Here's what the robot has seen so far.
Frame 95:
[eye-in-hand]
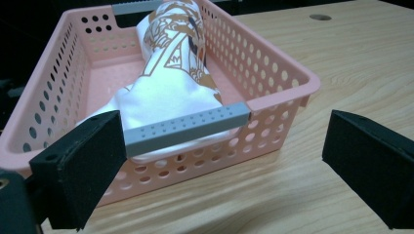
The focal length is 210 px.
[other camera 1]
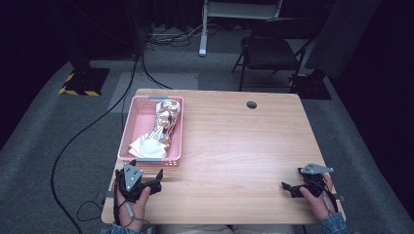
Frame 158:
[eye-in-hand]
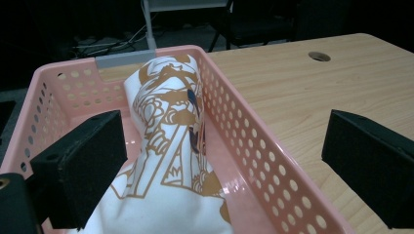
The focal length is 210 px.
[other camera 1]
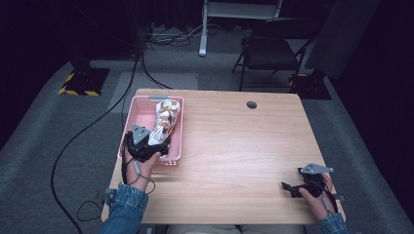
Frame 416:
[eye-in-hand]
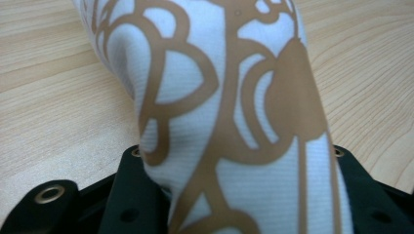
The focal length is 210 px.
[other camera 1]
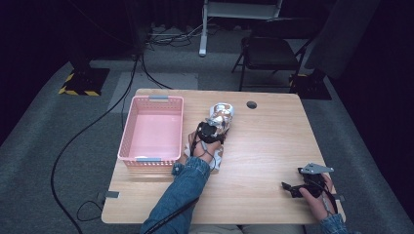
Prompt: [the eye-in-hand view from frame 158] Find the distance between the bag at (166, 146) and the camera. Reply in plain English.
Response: About 17.4 centimetres from the camera.

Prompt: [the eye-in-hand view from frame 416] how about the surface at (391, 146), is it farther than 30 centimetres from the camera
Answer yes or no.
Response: No.

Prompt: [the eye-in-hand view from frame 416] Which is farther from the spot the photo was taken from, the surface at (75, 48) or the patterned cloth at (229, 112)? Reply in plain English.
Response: The surface at (75, 48) is further.

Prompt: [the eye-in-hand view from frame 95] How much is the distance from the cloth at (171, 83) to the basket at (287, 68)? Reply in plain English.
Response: About 10.3 centimetres, straight-line.

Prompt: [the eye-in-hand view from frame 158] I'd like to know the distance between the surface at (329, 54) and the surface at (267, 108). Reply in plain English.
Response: 28.7 centimetres or so.

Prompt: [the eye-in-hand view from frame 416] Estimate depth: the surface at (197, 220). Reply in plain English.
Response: Estimated at 5.2 centimetres.

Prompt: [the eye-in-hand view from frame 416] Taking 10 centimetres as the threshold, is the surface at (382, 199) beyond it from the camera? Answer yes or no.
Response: No.

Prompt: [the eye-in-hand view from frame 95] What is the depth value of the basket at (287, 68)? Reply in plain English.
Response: 18.2 centimetres from the camera.

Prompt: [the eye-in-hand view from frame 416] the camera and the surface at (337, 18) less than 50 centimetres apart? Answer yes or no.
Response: Yes.

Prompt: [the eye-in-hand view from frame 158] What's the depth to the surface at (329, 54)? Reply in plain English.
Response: I'd say 50.3 centimetres.

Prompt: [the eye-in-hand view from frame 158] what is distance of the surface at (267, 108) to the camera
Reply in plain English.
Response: Approximately 34.4 centimetres.

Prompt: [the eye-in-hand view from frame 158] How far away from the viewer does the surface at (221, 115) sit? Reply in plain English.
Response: Roughly 27.2 centimetres.

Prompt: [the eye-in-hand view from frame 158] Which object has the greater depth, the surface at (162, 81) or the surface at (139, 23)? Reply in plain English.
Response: My answer is the surface at (139, 23).

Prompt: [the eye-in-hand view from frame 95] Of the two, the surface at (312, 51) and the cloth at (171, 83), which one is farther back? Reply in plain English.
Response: the surface at (312, 51)

